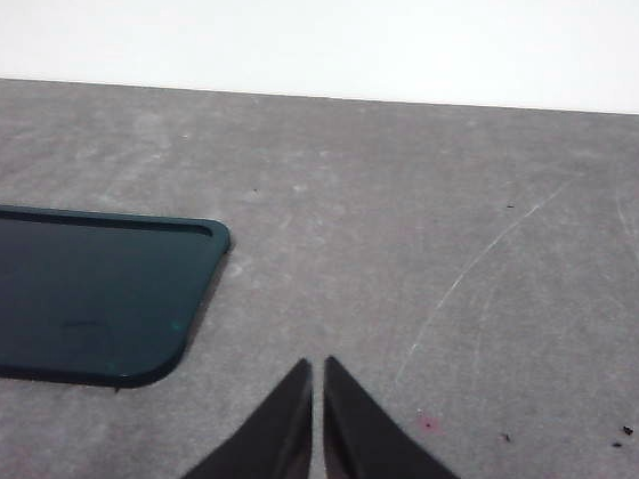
Query: What's the camera's distance to the black tray located at column 66, row 311 in m?
Result: 0.306 m
Query: What's the camera's distance to pixel column 67, row 350 in m?
Result: 0.278 m
Query: What's the camera's distance to pixel column 110, row 42 in m?
Result: 0.683 m
Query: What's the camera's distance to pixel column 532, row 94 in m?
Result: 0.673 m
